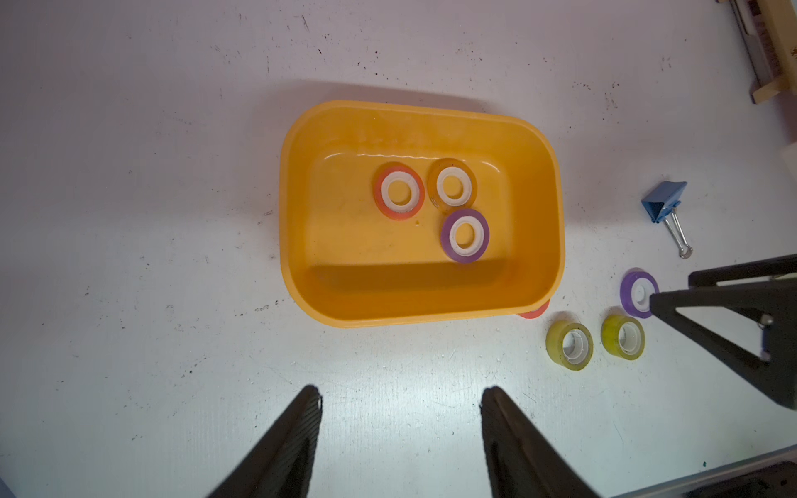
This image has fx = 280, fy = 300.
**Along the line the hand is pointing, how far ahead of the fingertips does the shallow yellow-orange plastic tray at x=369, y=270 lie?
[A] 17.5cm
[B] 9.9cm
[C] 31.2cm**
[A] 17.5cm

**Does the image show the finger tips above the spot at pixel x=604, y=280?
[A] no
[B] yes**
[A] no

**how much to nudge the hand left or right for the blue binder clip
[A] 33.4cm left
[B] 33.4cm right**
[B] 33.4cm right

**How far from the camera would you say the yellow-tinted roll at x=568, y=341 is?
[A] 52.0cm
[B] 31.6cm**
[B] 31.6cm

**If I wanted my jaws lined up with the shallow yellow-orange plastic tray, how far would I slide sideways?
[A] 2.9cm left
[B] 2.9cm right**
[A] 2.9cm left

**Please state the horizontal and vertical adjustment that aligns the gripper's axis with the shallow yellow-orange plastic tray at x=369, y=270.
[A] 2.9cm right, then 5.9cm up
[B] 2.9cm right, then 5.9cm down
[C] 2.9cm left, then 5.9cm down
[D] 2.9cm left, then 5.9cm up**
[C] 2.9cm left, then 5.9cm down

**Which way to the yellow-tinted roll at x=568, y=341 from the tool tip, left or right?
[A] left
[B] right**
[B] right

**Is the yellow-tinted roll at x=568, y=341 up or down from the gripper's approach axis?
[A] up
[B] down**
[B] down

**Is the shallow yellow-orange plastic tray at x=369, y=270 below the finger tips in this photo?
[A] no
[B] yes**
[A] no

